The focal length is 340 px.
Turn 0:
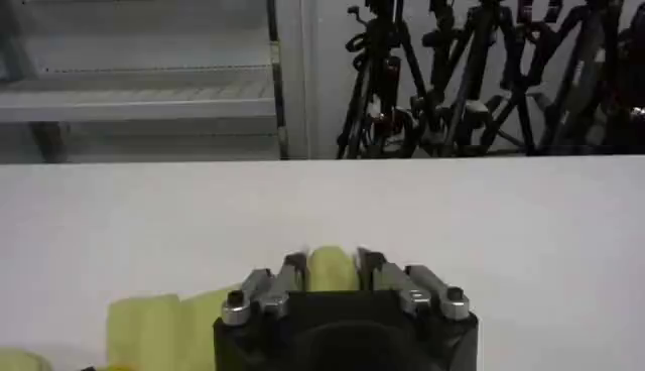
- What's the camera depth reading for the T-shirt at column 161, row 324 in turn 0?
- 19.0cm
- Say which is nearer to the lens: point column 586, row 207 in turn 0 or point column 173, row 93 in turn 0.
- point column 586, row 207 in turn 0
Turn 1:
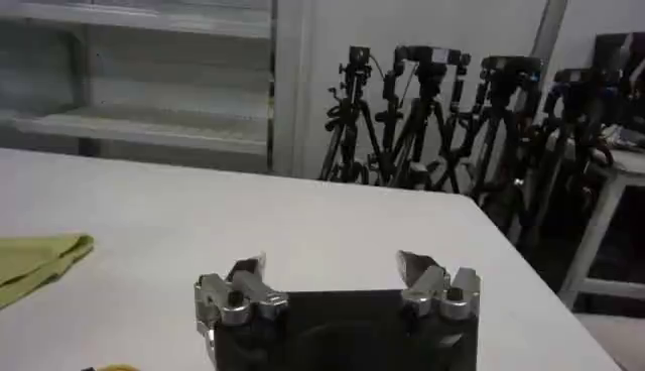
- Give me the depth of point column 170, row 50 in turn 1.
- 138.5cm
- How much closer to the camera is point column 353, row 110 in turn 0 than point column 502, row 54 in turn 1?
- 42.3cm
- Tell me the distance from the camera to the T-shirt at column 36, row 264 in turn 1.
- 36.3cm
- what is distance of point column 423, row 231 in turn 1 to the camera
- 51.7cm
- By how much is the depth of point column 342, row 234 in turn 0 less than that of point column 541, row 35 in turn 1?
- 120.3cm
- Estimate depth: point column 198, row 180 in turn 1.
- 63.2cm
